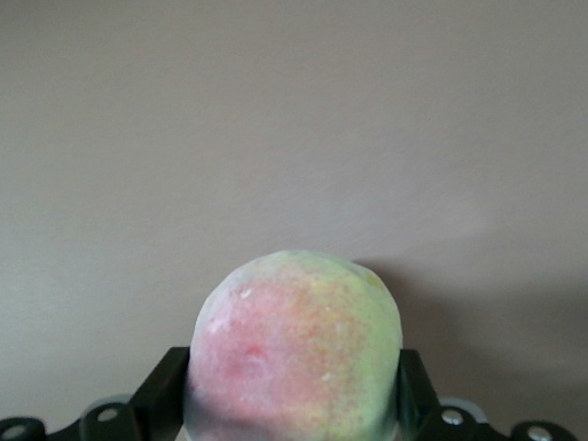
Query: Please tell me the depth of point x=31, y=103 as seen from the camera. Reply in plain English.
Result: Along the camera's viewing axis, point x=31, y=103 is 0.292 meters out.
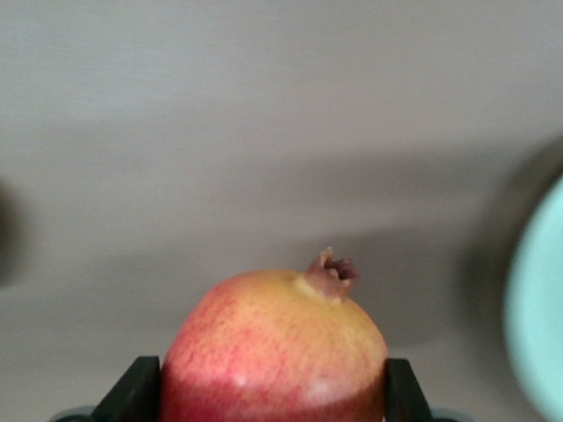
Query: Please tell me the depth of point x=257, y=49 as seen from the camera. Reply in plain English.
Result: Along the camera's viewing axis, point x=257, y=49 is 0.263 meters out.
